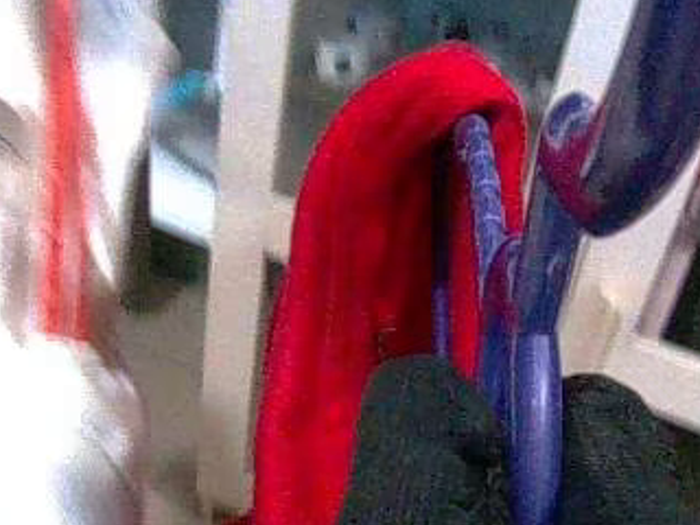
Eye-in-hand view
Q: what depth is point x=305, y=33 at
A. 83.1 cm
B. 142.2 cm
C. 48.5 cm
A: A
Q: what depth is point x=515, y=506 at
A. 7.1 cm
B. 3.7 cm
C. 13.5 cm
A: A
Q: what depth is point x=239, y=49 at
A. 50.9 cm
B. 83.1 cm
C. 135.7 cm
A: B
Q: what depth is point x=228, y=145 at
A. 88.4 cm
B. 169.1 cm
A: A
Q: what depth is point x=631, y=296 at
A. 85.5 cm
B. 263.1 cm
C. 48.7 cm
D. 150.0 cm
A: A
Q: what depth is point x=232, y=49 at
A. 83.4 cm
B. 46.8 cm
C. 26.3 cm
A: A
